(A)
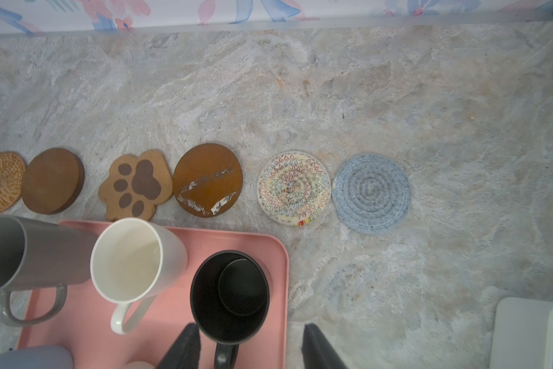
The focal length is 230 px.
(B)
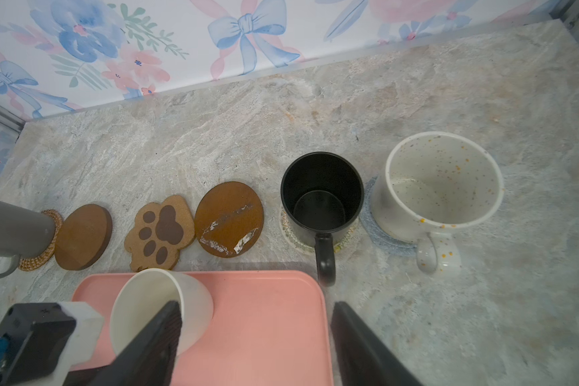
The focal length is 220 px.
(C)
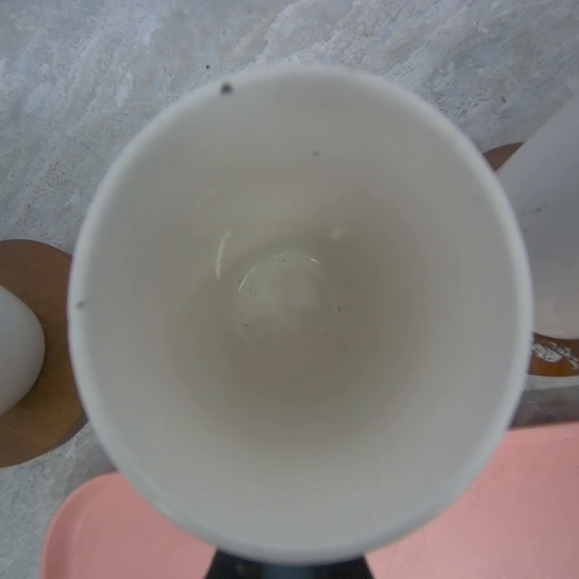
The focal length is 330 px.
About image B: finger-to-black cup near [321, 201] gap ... 24.3 centimetres
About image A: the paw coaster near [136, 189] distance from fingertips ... 34.9 centimetres
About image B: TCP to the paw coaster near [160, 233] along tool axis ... 23.9 centimetres
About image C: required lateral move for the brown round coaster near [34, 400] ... left
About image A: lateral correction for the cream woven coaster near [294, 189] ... right 5.7 centimetres
